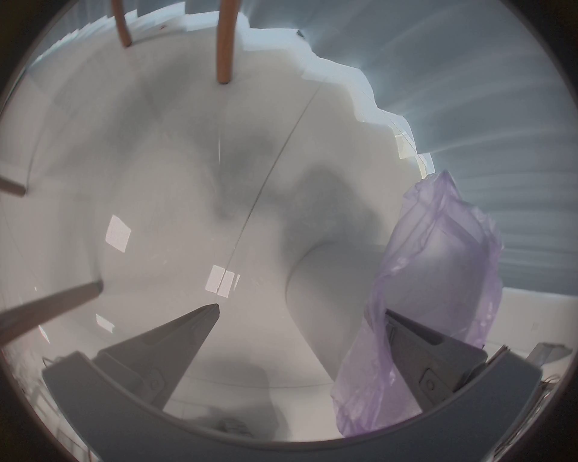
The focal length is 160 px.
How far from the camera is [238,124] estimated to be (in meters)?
0.225

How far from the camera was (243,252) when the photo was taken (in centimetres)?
23.9

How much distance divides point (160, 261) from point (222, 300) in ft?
0.378

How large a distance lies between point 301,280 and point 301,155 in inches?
8.56

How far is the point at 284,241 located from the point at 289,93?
0.299 metres

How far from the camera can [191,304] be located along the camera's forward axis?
210mm

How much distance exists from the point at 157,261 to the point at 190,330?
0.197 meters

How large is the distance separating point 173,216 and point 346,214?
310mm

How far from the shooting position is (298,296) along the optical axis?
0.220 meters

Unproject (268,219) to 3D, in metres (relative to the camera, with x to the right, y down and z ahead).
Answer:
(-0.032, -0.020, 0.252)

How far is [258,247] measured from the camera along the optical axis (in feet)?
0.812

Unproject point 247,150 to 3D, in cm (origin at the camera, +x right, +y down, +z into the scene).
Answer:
(-6.8, -13.3, 23.4)

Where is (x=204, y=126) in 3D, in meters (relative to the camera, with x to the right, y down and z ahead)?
(-0.136, -0.171, 0.205)

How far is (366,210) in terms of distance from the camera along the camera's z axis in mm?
334

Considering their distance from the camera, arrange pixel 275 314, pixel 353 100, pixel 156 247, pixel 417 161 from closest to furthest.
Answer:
pixel 156 247 → pixel 275 314 → pixel 353 100 → pixel 417 161

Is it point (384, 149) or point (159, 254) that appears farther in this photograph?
point (384, 149)

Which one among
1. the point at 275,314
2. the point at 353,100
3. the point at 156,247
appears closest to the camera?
the point at 156,247

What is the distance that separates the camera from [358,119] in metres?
0.326

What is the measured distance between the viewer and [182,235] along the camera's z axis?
204 mm

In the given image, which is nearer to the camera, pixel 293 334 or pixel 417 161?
pixel 293 334

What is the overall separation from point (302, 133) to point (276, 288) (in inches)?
11.36

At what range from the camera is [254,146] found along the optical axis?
0.238m

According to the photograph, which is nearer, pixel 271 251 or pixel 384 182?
pixel 271 251
